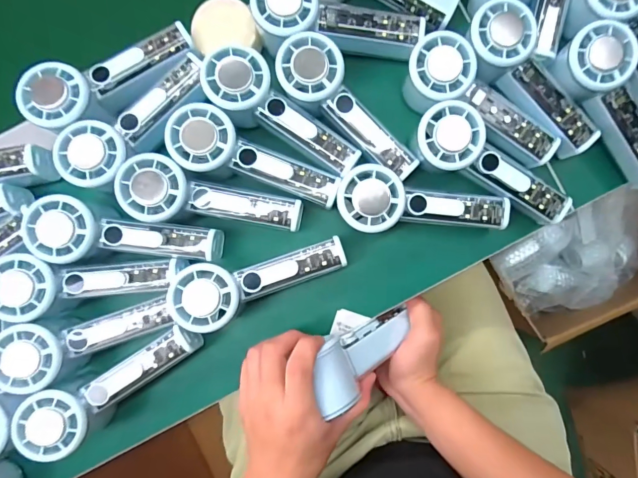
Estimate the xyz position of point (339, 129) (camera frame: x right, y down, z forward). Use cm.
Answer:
(2.0, -10.1, 34.8)

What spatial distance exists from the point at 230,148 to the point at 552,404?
462mm

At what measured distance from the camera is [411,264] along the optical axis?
37.2 cm

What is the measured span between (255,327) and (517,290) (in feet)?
1.875

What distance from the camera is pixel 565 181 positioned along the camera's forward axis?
13.98 inches

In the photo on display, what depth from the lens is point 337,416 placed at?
0.316 metres

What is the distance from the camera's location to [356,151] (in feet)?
1.130

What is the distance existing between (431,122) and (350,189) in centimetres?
8.9

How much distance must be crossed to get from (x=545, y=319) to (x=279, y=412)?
733 millimetres

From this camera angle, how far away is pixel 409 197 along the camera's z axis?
324 millimetres

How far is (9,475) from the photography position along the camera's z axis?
1.284 ft

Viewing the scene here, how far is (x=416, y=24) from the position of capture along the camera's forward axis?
0.340 metres

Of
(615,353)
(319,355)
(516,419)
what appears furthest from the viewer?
(615,353)

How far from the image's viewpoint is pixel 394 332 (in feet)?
1.255

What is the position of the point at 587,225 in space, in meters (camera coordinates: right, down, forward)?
(0.503, -0.026, 0.662)

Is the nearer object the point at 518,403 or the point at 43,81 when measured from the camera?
the point at 43,81

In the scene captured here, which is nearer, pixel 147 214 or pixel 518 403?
pixel 147 214

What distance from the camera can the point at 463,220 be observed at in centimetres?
33.2

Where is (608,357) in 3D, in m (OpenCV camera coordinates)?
(0.813, 0.333, 0.986)

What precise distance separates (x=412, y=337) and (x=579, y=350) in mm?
971

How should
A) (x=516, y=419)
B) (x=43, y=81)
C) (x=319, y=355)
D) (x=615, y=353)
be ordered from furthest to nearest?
(x=615, y=353)
(x=516, y=419)
(x=43, y=81)
(x=319, y=355)

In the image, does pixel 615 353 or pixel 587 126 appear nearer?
pixel 587 126

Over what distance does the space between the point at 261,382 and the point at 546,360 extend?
3.401ft
